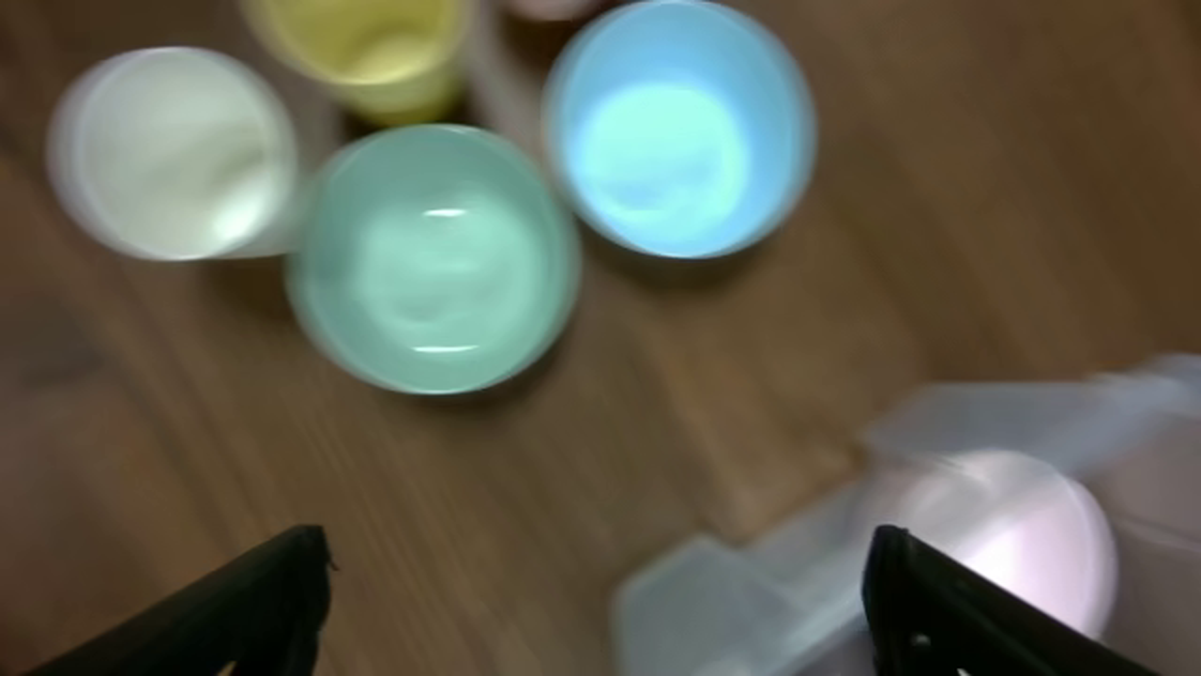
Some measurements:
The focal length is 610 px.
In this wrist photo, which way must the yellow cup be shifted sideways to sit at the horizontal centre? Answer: right
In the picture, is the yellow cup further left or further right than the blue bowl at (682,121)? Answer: left
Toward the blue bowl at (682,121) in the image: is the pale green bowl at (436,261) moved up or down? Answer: up
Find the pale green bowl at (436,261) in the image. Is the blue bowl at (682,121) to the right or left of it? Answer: right
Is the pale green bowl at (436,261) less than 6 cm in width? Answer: No
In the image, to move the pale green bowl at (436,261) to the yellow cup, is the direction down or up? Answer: up
